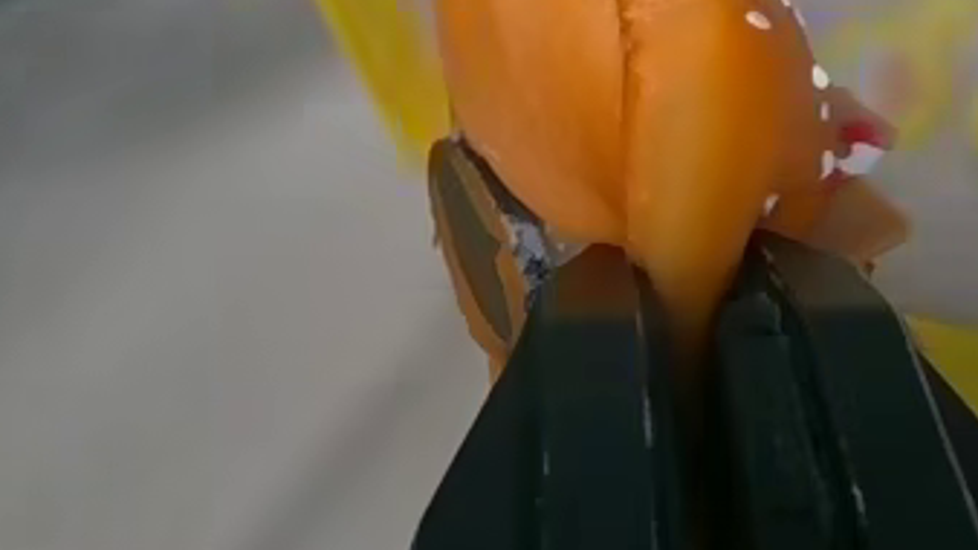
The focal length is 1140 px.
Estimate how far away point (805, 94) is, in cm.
8.8
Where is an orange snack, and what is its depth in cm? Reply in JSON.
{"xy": [643, 91], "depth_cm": 8.2}
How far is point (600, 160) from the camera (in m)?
0.086
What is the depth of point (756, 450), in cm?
6.6
